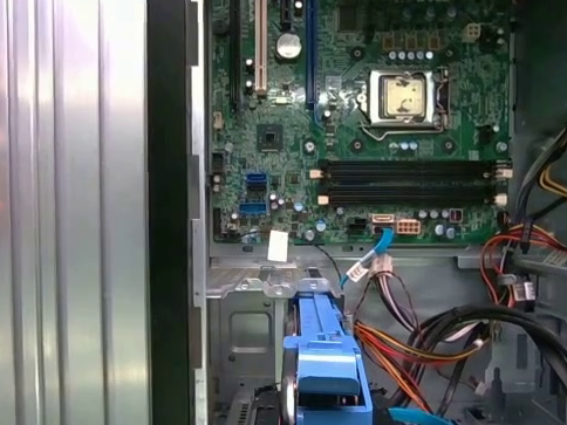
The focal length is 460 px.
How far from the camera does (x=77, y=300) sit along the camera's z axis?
40.2 cm

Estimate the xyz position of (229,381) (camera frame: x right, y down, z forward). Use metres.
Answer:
(-0.047, 0.146, 0.395)

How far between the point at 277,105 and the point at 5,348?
0.318 meters

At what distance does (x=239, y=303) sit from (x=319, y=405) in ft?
0.905

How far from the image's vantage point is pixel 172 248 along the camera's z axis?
227mm

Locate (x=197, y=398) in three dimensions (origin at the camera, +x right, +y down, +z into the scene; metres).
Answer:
(-0.044, 0.095, 0.232)

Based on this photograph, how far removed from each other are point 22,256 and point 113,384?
0.137 metres

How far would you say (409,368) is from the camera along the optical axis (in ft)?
1.098

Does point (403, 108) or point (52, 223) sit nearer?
point (403, 108)

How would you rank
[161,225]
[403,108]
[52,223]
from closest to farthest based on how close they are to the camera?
[161,225]
[403,108]
[52,223]

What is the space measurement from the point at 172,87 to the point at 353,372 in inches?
6.43

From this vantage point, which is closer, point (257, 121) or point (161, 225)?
point (161, 225)

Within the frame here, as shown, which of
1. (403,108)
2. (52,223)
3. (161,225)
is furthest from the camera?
(52,223)

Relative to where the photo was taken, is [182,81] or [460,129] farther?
[460,129]

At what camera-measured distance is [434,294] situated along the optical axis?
393 mm

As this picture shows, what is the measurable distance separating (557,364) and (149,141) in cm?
27.1

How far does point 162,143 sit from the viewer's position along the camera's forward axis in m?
0.227

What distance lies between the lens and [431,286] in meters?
0.393

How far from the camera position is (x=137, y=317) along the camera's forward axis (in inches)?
15.79

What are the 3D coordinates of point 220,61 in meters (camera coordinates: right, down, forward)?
(-0.051, -0.123, 0.384)

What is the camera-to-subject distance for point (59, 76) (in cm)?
40.5

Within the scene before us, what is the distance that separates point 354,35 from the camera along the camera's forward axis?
0.384 metres

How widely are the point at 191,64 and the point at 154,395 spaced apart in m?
0.165
